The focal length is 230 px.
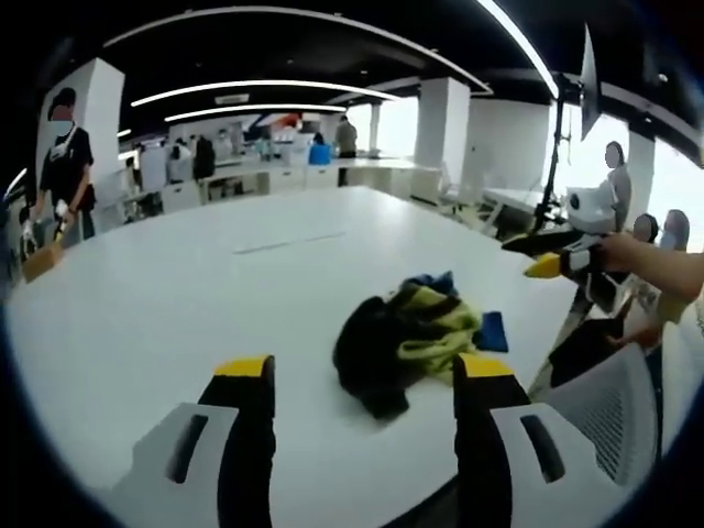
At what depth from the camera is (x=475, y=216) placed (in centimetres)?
262.0

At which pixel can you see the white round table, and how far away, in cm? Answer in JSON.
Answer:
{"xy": [198, 286], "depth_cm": 38.2}

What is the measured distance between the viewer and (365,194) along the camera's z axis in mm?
1134

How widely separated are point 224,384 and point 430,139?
4473 mm

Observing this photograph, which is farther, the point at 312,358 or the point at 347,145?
the point at 347,145

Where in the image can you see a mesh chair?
(616,407)

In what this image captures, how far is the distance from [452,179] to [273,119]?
453.4 cm

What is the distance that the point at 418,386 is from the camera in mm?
246

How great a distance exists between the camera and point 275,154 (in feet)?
15.787

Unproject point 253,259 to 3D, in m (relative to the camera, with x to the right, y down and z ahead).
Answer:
(-0.247, -0.003, 0.494)

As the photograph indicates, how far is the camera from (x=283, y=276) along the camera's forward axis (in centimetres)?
44.2

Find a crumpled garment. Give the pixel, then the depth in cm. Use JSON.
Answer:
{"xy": [405, 334], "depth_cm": 25.5}

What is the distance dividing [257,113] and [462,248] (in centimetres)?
622.2

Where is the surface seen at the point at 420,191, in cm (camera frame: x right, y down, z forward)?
(92.1, -107.2, 347.4)

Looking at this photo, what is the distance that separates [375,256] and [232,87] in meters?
5.468

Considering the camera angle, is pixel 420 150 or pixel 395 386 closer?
pixel 395 386

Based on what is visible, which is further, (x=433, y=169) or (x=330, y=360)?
(x=433, y=169)

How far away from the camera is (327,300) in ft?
1.261

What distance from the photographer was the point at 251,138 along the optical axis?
478.5 centimetres

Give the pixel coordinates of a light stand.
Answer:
(556,143)

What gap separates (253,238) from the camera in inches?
23.34
